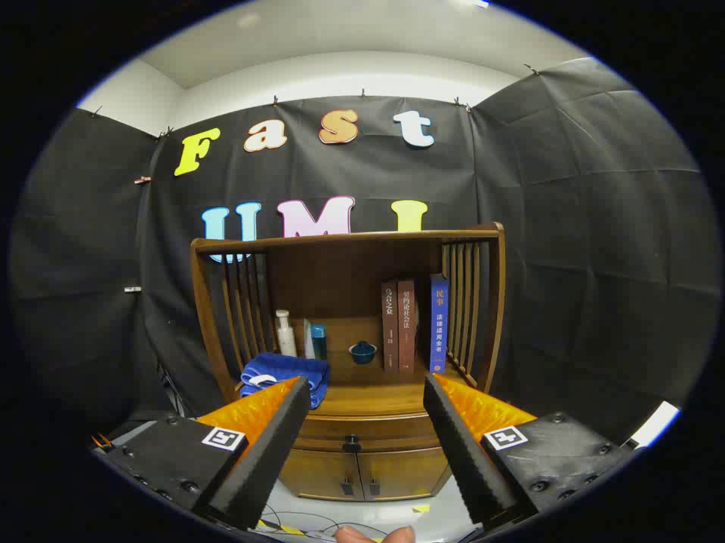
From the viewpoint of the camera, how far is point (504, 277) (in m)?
0.360

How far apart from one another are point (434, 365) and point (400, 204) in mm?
771

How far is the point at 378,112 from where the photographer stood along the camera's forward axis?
1027 mm

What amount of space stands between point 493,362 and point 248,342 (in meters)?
0.573

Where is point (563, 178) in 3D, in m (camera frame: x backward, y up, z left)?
(-0.620, 0.411, -0.734)

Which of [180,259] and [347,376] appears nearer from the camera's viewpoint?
[347,376]

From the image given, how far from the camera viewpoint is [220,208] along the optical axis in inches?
39.80

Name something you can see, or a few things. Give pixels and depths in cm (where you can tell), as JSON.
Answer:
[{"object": "pale bottle", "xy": [285, 334], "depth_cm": 61.4}, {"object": "folded blue towel", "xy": [284, 377]}, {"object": "teal box", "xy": [316, 341], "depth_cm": 61.1}, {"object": "small dark blue lidded bowl", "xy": [362, 351], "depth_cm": 62.3}, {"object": "drawer", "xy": [363, 434], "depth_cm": 38.0}, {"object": "countertop", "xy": [370, 388], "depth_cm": 50.3}]

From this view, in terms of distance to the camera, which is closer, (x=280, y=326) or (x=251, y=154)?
(x=280, y=326)

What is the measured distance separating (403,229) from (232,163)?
932mm

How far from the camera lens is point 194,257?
379 mm

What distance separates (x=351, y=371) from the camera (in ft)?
1.934

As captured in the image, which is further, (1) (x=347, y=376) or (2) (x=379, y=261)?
(2) (x=379, y=261)

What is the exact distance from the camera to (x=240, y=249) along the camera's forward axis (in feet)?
1.407

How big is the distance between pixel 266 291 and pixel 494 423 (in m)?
0.720

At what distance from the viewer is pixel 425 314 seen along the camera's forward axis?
2.139ft

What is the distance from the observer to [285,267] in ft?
2.370

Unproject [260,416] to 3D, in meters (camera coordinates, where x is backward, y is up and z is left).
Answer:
(-0.087, -0.075, 0.047)
